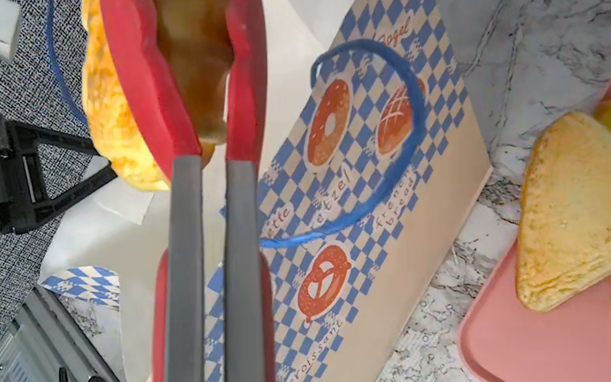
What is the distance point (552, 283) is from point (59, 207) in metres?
0.37

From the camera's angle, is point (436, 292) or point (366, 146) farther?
point (436, 292)

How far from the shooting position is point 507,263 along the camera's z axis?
45.8cm

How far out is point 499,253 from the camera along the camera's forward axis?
471 mm

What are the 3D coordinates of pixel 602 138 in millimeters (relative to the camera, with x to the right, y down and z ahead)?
(218, -33, 419)

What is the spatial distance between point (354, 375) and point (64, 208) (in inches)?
10.85

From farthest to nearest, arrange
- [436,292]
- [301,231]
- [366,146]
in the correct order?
[436,292] > [366,146] > [301,231]

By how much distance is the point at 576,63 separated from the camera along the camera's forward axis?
1.722 feet

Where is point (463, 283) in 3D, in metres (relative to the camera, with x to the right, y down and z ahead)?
(0.139, 0.082, 0.470)

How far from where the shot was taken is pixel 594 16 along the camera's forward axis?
21.26 inches

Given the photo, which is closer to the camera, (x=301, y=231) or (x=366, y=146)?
(x=301, y=231)

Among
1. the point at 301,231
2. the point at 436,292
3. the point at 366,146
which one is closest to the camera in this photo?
the point at 301,231

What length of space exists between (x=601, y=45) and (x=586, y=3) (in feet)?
0.16

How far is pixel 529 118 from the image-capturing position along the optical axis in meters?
0.52

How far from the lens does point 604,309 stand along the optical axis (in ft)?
1.38

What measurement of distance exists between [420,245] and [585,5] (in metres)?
0.29

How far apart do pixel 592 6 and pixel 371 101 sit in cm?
34.3

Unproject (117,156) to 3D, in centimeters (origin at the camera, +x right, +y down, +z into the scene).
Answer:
(-5.5, -0.9, 13.4)

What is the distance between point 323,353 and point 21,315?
56.5 centimetres

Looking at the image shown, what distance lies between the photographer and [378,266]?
38.8 cm

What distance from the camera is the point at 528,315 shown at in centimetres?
43.5

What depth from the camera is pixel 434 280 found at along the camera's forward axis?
1.576ft
